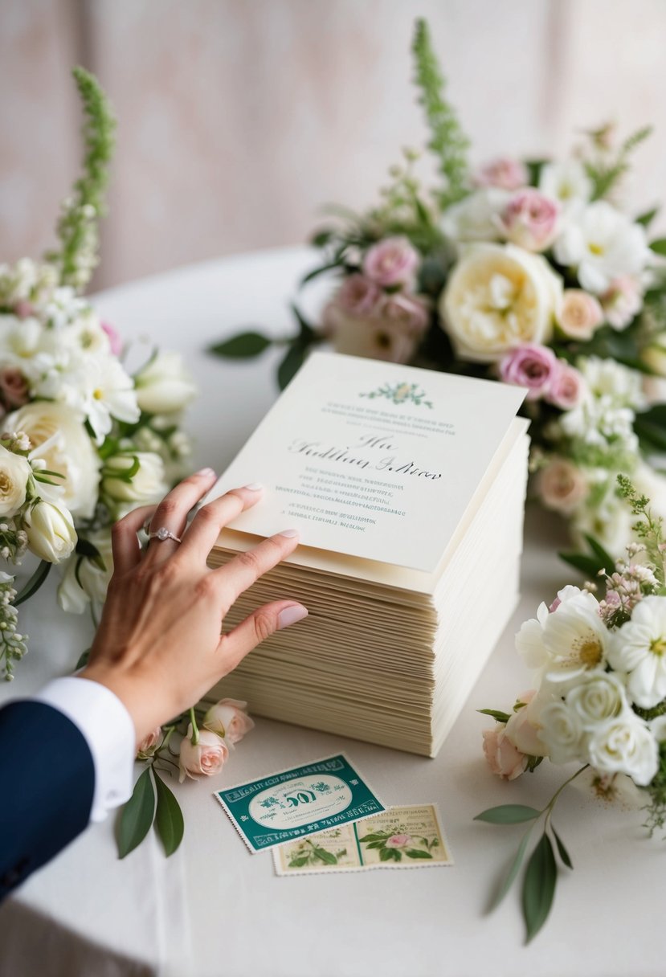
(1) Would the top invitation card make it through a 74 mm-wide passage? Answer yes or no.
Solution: No
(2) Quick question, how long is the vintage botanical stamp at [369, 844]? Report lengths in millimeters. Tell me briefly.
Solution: Roughly 88 mm.
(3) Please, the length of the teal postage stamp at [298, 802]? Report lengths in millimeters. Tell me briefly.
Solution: I'd put the teal postage stamp at [298, 802] at 76 mm.
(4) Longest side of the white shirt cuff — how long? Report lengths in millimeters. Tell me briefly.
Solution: Roughly 67 mm.
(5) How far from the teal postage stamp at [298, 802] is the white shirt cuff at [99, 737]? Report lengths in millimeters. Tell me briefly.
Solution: I get 123 mm.
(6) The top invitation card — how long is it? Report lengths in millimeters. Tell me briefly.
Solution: around 175 mm
